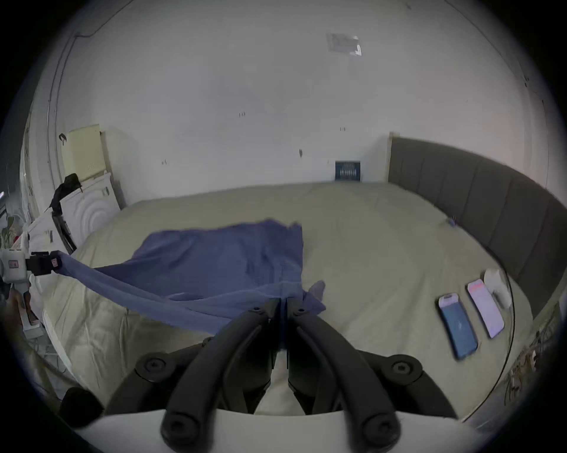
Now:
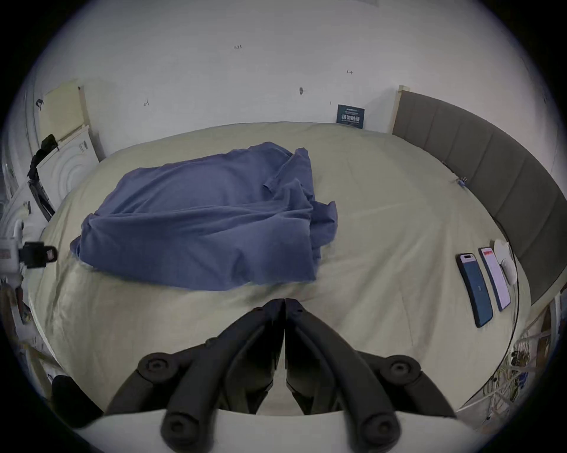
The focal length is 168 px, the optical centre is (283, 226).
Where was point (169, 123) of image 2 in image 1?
[185, 183]
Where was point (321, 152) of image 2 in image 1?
[316, 219]
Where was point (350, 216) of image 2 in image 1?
[331, 283]
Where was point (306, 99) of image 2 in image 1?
[306, 160]
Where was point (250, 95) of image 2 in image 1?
[256, 160]
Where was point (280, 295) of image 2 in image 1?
hidden
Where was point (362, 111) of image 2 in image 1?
[358, 163]
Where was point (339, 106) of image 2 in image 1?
[336, 163]
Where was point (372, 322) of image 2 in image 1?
hidden
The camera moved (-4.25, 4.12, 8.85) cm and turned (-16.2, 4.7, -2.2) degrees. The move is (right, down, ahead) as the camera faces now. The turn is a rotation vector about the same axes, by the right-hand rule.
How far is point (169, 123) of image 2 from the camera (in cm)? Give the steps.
Same point in image 1: (185, 183)
Lens distortion: too large to triangulate
Depth by eye ≈ 76.2 cm
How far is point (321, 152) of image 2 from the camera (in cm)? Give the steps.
Same point in image 1: (316, 219)
Lens distortion: too large to triangulate
Depth by eye ≈ 44.9 cm
